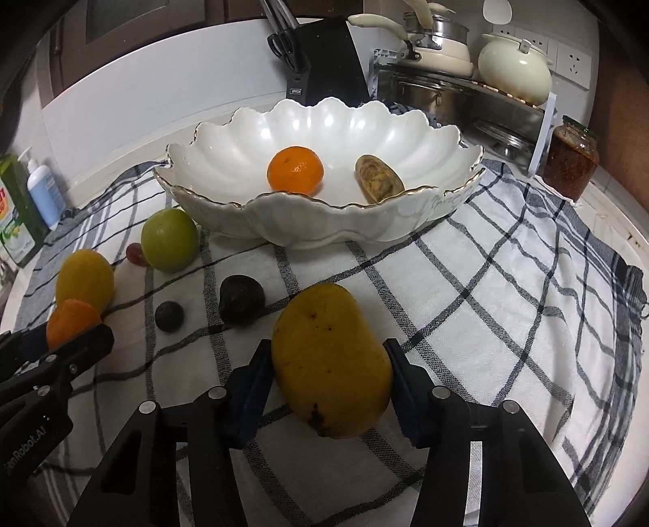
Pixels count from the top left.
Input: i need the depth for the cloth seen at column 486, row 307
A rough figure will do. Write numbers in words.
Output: fourteen centimetres
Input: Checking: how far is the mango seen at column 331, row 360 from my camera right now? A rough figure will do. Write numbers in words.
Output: nine centimetres
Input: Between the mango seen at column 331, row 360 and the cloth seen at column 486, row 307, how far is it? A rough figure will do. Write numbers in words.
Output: twelve centimetres
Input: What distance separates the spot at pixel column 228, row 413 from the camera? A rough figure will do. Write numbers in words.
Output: seven centimetres
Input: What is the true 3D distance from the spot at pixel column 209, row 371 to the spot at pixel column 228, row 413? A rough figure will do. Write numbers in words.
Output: six centimetres
